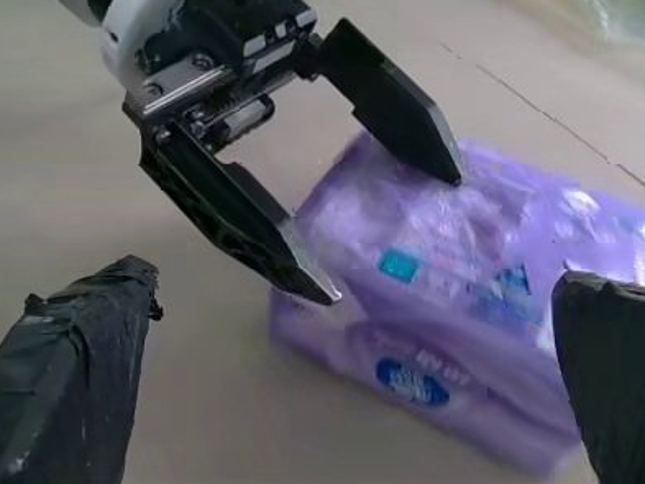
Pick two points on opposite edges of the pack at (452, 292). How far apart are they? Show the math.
Physical size ≈ 10.0 cm
Edges: (401, 407), (512, 161)
Size in pixels = sqrt((512 - 401)^2 + (407 - 161)^2) = 270 px
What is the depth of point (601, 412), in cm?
8.6
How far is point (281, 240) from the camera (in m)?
0.193
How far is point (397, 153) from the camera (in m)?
0.242
